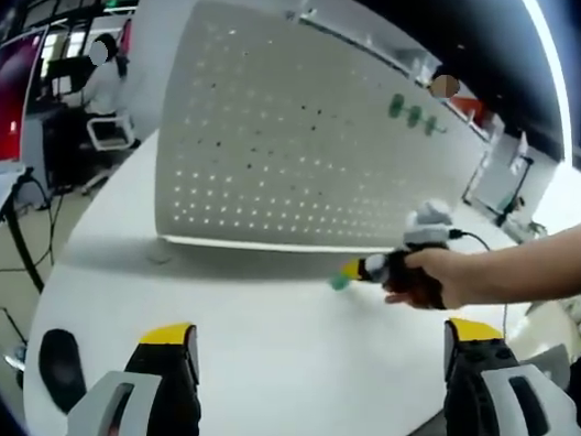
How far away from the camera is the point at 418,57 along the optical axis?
215.6 cm

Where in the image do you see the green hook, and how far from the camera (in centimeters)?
[340, 281], 38.5 centimeters

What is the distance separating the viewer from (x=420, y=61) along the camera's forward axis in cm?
212.1

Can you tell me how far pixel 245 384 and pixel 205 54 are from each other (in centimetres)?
39.6

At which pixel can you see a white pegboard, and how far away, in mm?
(282, 133), 322 mm

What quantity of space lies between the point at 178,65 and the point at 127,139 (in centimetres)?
168.2

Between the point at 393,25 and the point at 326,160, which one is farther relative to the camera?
the point at 393,25

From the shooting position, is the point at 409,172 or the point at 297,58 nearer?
the point at 297,58

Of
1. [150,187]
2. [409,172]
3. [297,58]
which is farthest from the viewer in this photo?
[150,187]

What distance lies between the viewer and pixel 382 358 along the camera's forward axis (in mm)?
282

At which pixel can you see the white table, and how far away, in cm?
[282,353], 26.2 cm

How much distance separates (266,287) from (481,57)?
384.2cm

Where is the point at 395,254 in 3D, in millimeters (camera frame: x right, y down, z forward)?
(146, 52, 301)

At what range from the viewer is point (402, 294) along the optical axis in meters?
0.297

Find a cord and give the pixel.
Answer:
[479,240]

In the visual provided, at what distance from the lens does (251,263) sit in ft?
1.284

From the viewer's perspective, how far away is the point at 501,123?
10.575 ft

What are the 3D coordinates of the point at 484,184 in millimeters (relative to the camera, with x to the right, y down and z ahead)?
(4209, -742, 3782)

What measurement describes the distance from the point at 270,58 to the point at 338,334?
1.294ft

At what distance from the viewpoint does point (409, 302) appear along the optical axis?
0.953 feet

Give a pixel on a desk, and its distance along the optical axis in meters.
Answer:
[260,353], 0.255 meters

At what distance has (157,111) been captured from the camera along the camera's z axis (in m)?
2.058
